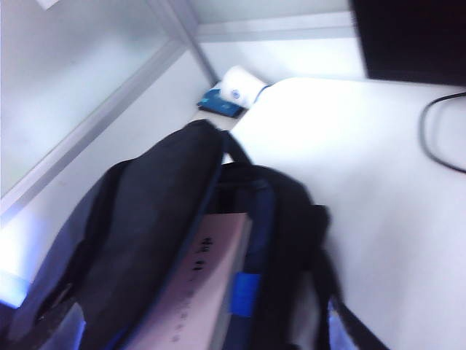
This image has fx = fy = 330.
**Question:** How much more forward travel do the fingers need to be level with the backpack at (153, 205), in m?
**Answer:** Around 0.192 m to go.

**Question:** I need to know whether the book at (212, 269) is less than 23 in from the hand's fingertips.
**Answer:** Yes.

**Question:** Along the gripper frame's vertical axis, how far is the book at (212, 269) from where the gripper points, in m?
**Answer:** Go 0.196 m down.

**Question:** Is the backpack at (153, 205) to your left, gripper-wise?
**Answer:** Yes.

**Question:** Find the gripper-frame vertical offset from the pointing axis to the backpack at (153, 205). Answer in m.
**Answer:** The gripper should go 0.110 m down.

